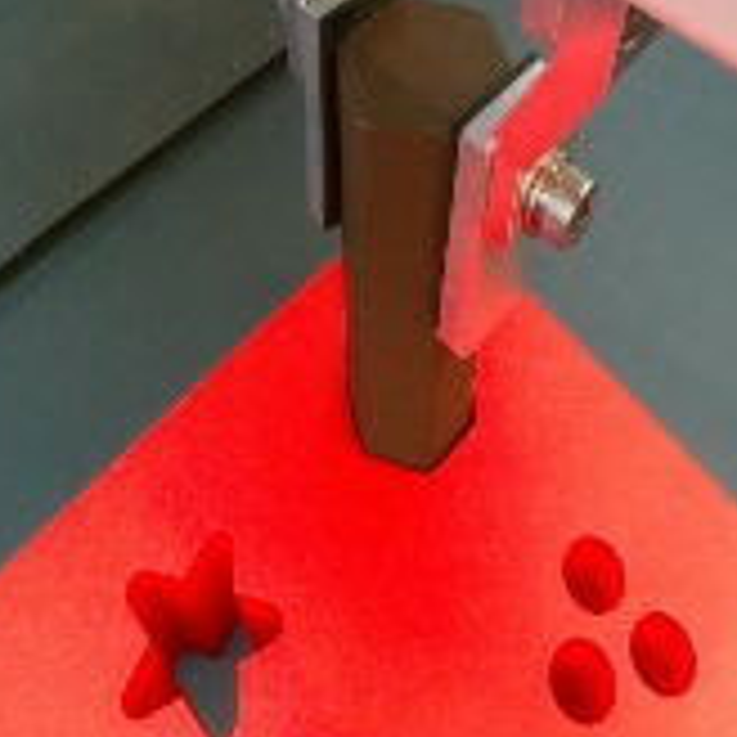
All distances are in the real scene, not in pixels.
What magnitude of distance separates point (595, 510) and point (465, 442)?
0.034m

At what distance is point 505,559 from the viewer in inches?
6.58

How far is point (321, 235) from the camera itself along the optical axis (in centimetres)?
27.5

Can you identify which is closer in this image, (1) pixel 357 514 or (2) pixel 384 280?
(2) pixel 384 280

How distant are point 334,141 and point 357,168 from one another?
1.4 centimetres

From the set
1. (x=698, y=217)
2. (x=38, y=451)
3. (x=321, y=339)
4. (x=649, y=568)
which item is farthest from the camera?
(x=698, y=217)

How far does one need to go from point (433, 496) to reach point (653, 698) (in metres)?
0.060

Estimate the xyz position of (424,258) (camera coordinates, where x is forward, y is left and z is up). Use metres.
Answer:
(0.133, -0.011, 0.015)

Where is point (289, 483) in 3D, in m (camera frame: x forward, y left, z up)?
(0.175, 0.020, -0.021)

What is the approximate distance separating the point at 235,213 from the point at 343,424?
12.2 centimetres

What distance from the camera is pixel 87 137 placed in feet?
0.877

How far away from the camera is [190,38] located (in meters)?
0.285

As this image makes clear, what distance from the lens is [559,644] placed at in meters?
0.159

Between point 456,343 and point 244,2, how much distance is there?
210 mm

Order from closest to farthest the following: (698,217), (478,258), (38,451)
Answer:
(478,258)
(38,451)
(698,217)

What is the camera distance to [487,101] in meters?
0.121

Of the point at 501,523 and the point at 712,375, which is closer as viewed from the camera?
the point at 501,523

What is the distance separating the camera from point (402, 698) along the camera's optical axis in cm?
15.3

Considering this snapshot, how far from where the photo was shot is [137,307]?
0.851 ft

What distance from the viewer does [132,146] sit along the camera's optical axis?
27.7 centimetres

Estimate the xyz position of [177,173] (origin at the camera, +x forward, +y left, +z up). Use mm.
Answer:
(288, 78, 60)

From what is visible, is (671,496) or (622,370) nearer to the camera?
(671,496)

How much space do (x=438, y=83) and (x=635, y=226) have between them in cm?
18.1
